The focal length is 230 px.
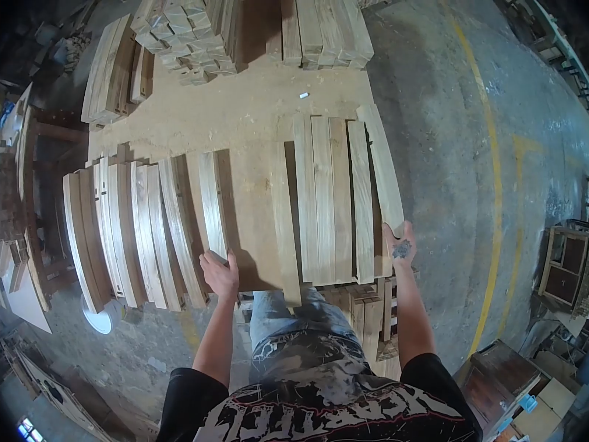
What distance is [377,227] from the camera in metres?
0.608

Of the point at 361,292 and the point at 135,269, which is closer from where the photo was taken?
the point at 135,269

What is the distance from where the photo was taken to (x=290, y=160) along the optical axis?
1.889 ft

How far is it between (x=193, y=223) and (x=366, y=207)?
486 mm

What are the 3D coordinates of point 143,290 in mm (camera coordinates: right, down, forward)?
(-486, 219, 584)

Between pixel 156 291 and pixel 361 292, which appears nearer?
pixel 156 291

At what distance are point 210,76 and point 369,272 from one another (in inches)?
29.56

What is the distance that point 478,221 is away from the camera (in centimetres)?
130.9

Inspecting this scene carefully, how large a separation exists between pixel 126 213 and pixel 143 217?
6.6 centimetres

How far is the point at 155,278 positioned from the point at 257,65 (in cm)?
72.2

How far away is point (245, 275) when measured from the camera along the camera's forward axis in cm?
64.7

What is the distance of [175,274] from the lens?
611 millimetres

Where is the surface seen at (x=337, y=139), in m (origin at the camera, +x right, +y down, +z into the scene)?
(0.111, -0.212, 0.560)

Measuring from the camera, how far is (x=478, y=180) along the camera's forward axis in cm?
127.1

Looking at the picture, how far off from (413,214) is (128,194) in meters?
1.460

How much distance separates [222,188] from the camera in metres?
0.610

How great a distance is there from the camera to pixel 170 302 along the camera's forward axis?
0.597 meters

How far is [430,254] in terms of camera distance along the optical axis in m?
1.327

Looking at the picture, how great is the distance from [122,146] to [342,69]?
0.750m

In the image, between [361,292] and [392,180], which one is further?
[361,292]

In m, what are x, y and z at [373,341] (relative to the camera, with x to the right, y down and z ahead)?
(0.428, 0.649, 1.050)
